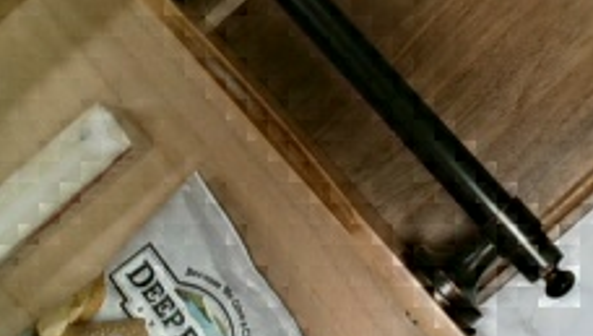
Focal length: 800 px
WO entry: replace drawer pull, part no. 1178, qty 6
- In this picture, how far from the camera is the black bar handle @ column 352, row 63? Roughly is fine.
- Around 39 cm
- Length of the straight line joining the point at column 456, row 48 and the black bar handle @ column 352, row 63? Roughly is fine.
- Around 9 cm
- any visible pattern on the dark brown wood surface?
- Yes, it has streaky wood grain running across it.
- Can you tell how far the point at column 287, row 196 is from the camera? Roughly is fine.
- Around 45 cm
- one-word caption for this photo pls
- Drawer
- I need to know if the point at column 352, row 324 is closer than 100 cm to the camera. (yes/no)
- Yes
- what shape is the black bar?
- It's a long, straight cylinder with a small knob at the end.
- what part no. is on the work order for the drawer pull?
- The part number is 1178.
